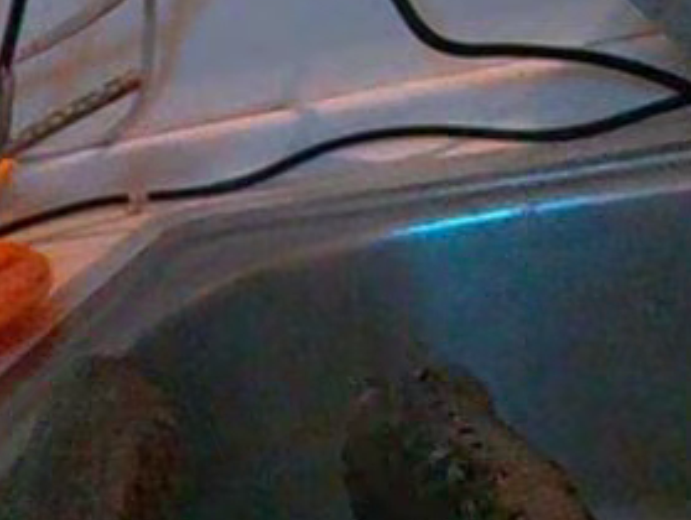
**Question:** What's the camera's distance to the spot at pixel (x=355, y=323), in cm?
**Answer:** I'd say 41.5 cm.

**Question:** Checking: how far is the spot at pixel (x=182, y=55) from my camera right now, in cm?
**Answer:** Close to 50.1 cm.

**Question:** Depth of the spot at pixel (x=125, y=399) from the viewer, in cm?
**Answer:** The spot at pixel (x=125, y=399) sits about 8.8 cm away.

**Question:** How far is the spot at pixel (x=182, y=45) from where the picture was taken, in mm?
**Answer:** About 498 mm.

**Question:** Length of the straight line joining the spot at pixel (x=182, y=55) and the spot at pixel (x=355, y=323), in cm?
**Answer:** About 17.8 cm.

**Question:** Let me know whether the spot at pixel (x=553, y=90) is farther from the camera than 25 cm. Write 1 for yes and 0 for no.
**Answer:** 1

